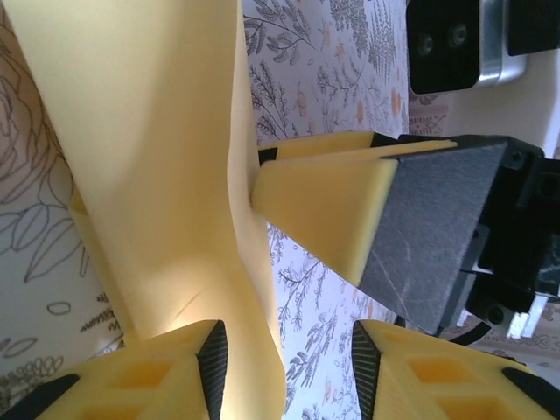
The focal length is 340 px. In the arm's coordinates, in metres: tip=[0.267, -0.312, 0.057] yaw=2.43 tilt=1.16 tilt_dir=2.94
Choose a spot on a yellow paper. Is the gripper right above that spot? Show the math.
Yellow paper: at (143, 83)
Going straight down, the gripper lands at: (177, 316)
Gap right in the image ≈ -0.015 m
Gap up in the image ≈ 0.073 m
Image right, in the arm's axes = (cos(yaw), sin(yaw)) = (cos(2.43), sin(2.43)) = (-0.757, 0.653)
Image up, in the arm's axes = (-sin(yaw), cos(yaw)) = (-0.653, -0.757)
Move = gap right × image right + gap up × image up = -0.015 × (-0.757, 0.653) + 0.073 × (-0.653, -0.757) = (-0.036, -0.065) m
Target = tip + move = (0.267, -0.312) + (-0.036, -0.065) = (0.231, -0.377) m
Length of the move = √((-0.036)² + (-0.065)²) = 0.074 m
Lined up (within 0.02 m)? 0.074 ≥ 0.02, so no
